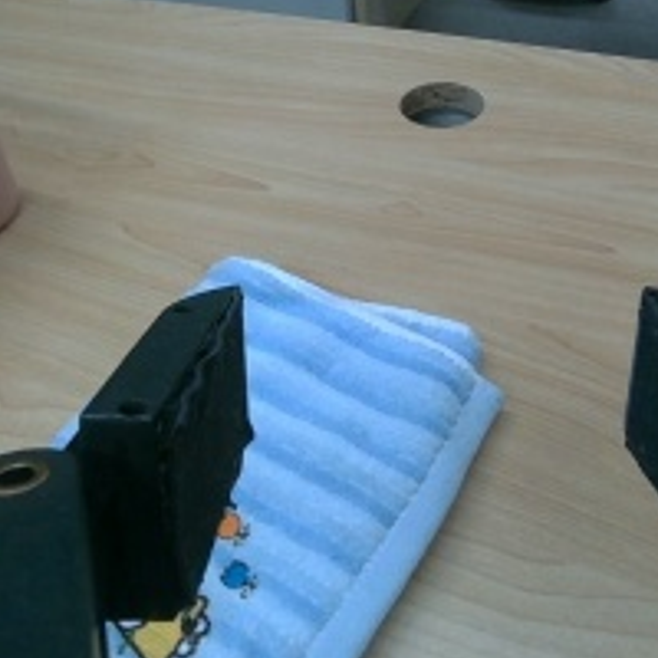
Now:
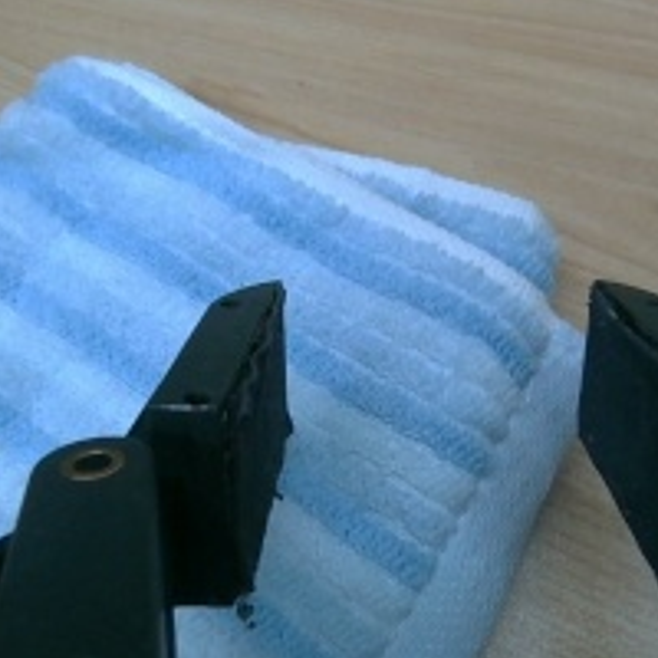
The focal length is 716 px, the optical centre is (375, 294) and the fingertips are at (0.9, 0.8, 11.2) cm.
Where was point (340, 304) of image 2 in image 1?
[377, 372]
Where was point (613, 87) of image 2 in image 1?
[510, 266]
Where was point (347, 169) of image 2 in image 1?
[376, 310]
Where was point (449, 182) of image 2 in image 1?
[426, 316]
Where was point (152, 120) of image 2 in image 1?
[280, 288]
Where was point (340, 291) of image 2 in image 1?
[376, 366]
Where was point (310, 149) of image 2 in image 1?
[357, 301]
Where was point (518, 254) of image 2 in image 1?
[460, 348]
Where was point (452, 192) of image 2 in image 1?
[428, 320]
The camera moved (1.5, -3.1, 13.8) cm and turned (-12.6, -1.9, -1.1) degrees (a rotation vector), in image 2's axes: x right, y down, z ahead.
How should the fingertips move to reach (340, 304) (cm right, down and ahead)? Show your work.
In image 1: (377, 372)
Lens distortion: small
Without the rotation = (377, 372) rotated by (12.6, 1.9, 1.1) degrees = (401, 214)
Shift in y = 214 − 304 = -90 px
Pixels from centre = 214 − 294 = -80 px
Depth = (focal length × move down − pixels from centre × move ahead) ÷ shift = (716 × (-3.1) − (-80) × 13.8) ÷ (-90) = (-2219.6 − (-1104)) ÷ (-90) = -1115.6 ÷ (-90) = 12.4 cm
Right of the camera = (x − centre x) × depth ÷ focal length = (340 − 375) × 12.4 ÷ 716 = -0.6 cm
Down from the camera = (y − centre y) × depth ÷ focal length = (304 − 294) × 12.4 ÷ 716 = 0.2 cm
Offset = (right, down, depth) − fingertips = (-0.6, 0.2, 12.4) − (0.9, 0.8, 11.2) = (-1.5, -0.6, 1.2) cm
Between the fingers? maybe
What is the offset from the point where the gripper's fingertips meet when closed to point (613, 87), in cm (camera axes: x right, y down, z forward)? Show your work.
In image 1: (510, 266)
Lens distortion: small
Without the rotation = (510, 266) rotated by (12.6, 1.9, 1.1) degrees = (542, 107)
Shift in x = 542 − 613 = -71 px
Pixels from centre = 542 − 375 = 167 px
Depth = (focal length × move right − pixels from centre × move ahead) ÷ shift = (716 × 1.5 − 167 × 13.8) ÷ (-71) = (1074 − 2304.6) ÷ (-71) = -1230.6 ÷ (-71) = 17.3 cm
Right of the camera = (x − centre x) × depth ÷ focal length = (613 − 375) × 17.3 ÷ 716 = 5.8 cm
Down from the camera = (y − centre y) × depth ÷ focal length = (87 − 294) × 17.3 ÷ 716 = -5.0 cm
Offset = (right, down, depth) − fingertips = (5.8, -5.0, 17.3) − (0.9, 0.8, 11.2) = (4.9, -5.8, 6.1) cm
Between the fingers? no
